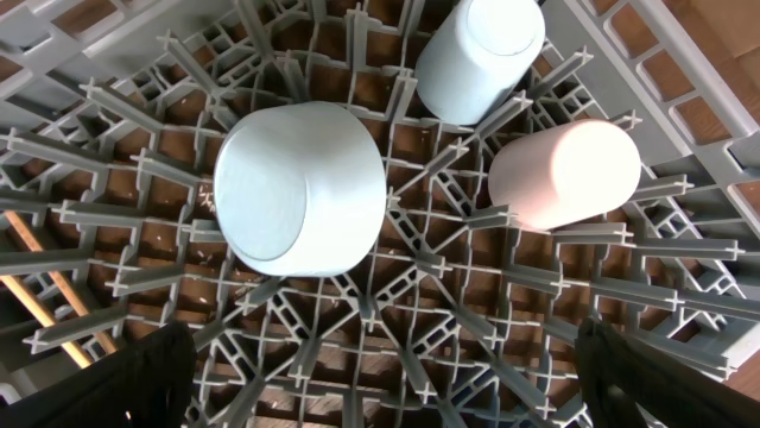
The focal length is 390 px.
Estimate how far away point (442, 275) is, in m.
0.298
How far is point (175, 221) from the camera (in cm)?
31.4
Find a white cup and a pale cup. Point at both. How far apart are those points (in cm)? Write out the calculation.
White cup: at (564, 172), depth ≈ 22.2 cm
Pale cup: at (477, 54), depth ≈ 24.0 cm
Difference in the image plane ≈ 8.9 cm
Depth difference = 24.0 - 22.2 = 1.8 cm
Distance = √(difference in the image plane² + depth difference²) = √(8.9² + 1.8²) = 9.1 cm
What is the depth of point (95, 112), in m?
0.305
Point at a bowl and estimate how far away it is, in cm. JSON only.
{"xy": [301, 189], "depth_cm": 20.6}
